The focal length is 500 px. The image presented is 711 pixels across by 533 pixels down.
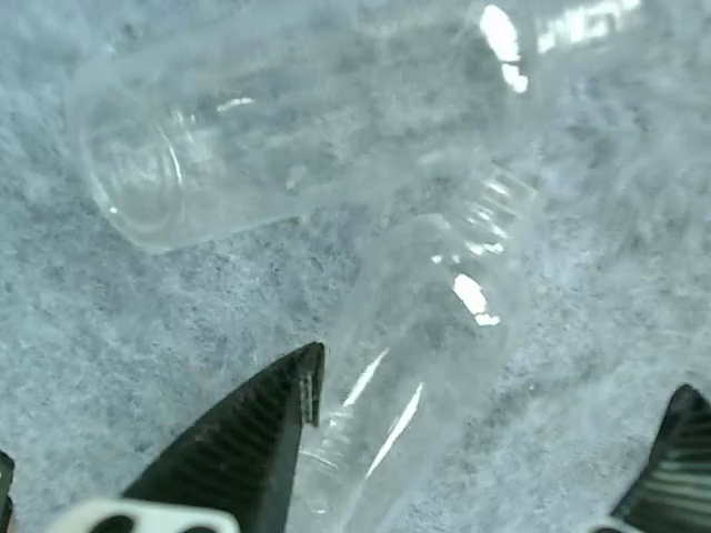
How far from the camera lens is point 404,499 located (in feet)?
0.551

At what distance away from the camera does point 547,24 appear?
0.396 ft

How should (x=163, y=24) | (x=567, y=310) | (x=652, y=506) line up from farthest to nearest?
(x=567, y=310), (x=163, y=24), (x=652, y=506)

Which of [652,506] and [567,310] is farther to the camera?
[567,310]

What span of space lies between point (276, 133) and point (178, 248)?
4.2 cm

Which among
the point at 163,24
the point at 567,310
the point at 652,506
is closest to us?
the point at 652,506

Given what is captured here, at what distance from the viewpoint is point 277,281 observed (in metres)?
0.142

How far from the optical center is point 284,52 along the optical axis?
123 mm

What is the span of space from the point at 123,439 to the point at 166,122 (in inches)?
3.95

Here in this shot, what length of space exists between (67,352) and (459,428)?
121 millimetres

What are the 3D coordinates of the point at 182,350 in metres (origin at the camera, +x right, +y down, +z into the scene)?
(-0.055, 0.025, 0.150)

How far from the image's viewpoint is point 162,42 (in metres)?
0.122

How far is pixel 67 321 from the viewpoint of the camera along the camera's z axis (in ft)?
0.480

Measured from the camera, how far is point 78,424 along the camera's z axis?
0.519ft

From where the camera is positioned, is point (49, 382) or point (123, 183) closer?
point (123, 183)

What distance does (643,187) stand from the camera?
133mm

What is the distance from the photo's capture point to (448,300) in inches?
5.65

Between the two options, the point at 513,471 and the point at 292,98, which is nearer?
the point at 292,98

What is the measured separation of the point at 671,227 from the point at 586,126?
38 mm

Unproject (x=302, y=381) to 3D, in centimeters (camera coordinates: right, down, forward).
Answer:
(-1.5, 2.5, 11.2)

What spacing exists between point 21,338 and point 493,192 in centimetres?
14.3

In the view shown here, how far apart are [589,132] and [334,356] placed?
0.093 metres

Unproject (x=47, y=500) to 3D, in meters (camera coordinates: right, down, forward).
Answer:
(-0.109, 0.079, 0.169)
